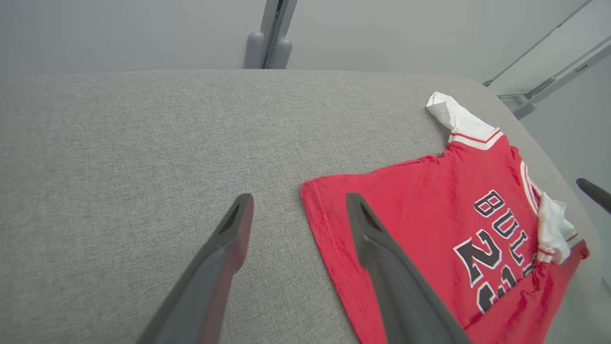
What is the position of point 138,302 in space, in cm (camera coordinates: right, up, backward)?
(-10.4, -7.5, -14.1)

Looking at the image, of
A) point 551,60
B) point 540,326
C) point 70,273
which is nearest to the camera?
point 70,273

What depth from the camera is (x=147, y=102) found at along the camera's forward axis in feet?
0.707

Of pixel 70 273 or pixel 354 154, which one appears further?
pixel 354 154

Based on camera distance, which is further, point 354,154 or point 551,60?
point 551,60

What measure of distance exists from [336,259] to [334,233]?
22 mm

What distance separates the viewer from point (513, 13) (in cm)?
66.2

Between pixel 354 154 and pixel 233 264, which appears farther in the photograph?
pixel 354 154

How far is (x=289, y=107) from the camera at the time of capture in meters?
0.274

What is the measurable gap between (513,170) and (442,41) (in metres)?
0.564

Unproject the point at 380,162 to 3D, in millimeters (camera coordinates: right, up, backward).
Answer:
(89, 24, -276)

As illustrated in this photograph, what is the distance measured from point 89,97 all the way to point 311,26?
511 mm

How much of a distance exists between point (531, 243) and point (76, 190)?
0.485 meters

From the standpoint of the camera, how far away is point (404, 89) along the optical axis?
38.9 cm

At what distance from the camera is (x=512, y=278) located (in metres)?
0.253

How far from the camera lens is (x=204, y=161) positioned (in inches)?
7.92

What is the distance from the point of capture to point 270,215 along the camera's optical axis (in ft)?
0.648

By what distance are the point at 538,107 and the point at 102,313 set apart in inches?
52.55

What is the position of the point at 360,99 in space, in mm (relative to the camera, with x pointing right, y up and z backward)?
(79, 119, -332)

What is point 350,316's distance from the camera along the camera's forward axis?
17.9 cm

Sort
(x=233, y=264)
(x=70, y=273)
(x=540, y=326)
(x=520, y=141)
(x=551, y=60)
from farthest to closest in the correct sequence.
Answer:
(x=551, y=60) → (x=520, y=141) → (x=540, y=326) → (x=70, y=273) → (x=233, y=264)

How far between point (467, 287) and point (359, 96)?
0.873ft

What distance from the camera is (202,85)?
0.819 feet
